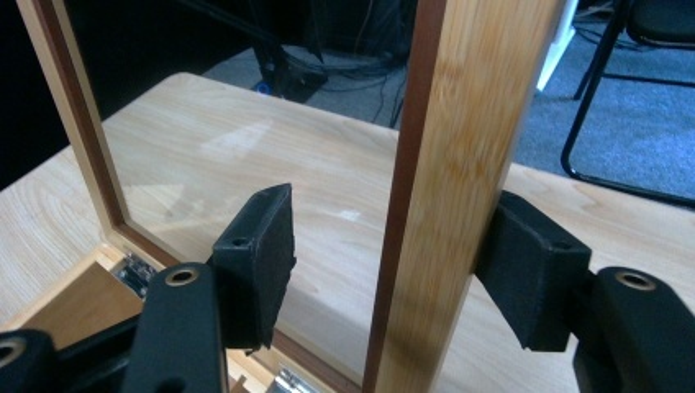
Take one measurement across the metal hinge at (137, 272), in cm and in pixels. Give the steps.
Real span ≈ 1.7 cm
Opposite edges: (129, 285), (145, 262)
Span in the image = sqrt((145 - 129)^2 + (285 - 262)^2) = 28 px
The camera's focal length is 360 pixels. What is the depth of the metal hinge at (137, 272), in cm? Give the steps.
Depth = focal length * real span / span in the image = 360 * 1.7 / 28 = 21.9 cm
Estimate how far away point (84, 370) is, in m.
0.060
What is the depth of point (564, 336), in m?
0.074
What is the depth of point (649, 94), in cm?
120.5
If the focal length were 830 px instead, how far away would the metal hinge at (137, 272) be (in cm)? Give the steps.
Depth = focal length * real span / span in the image = 830 * 1.7 / 28 = 50.4 cm
